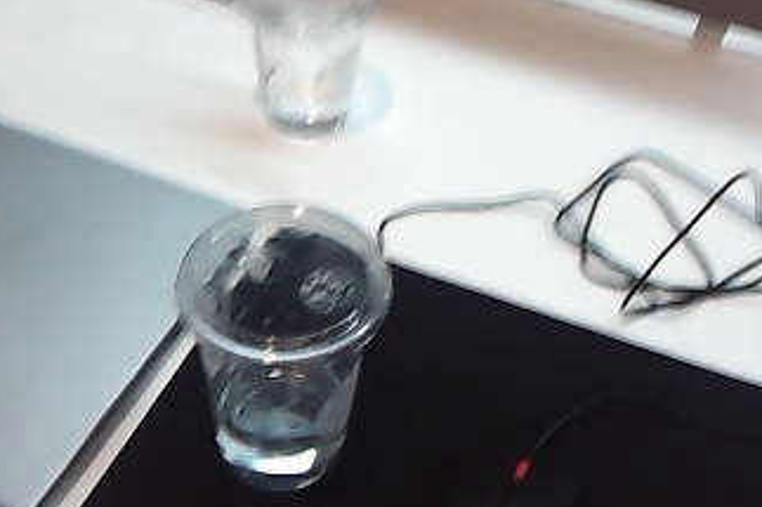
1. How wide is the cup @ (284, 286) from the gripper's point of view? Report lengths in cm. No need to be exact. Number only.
9
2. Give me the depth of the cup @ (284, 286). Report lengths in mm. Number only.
482
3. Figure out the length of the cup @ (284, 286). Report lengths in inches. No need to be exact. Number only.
5
